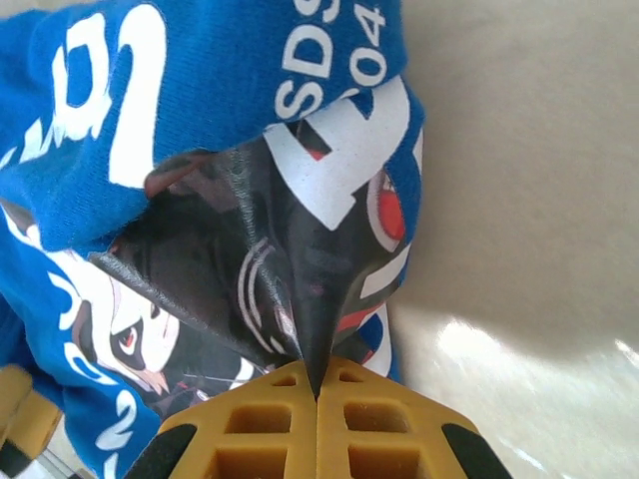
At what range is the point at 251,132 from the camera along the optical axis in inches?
2.52

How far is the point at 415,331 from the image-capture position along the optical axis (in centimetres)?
10.9

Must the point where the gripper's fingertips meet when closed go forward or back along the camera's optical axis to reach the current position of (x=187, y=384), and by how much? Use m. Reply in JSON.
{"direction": "forward", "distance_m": 0.032}

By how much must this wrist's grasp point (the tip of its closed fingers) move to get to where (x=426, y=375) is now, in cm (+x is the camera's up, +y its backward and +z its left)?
(-0.5, -1.7, -3.0)

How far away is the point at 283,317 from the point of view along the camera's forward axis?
85mm

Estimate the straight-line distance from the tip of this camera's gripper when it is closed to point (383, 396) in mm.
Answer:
24

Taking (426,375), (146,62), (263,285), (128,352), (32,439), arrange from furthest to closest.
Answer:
1. (32,439)
2. (128,352)
3. (426,375)
4. (263,285)
5. (146,62)

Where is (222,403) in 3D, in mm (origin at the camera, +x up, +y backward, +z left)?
(-30, -71, 17)

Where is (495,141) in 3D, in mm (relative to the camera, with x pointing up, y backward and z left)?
(20, -81, -37)

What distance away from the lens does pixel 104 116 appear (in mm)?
65

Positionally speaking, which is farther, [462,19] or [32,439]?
[32,439]

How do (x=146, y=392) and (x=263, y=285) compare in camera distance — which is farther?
(x=146, y=392)

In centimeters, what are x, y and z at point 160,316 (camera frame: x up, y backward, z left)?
(-2.5, -12.1, 4.9)

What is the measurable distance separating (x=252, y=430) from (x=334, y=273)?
0.110 feet

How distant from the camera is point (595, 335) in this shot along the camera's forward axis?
82 millimetres

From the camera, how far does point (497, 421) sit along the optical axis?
0.335ft

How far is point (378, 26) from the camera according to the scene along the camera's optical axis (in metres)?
0.07

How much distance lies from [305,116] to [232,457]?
56mm

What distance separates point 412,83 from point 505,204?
0.03 m

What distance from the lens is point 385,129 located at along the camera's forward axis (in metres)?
0.07

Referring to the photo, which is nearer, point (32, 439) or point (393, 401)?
point (393, 401)

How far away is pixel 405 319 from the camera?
0.11m

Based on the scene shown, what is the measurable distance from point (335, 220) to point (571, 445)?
0.262ft

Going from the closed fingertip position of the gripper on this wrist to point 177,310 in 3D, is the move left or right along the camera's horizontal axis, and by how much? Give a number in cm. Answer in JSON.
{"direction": "left", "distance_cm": 3.1}

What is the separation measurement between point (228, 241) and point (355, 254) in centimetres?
2.7

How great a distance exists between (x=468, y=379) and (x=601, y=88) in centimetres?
7.3

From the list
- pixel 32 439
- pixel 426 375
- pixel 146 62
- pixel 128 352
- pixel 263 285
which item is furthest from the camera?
pixel 32 439
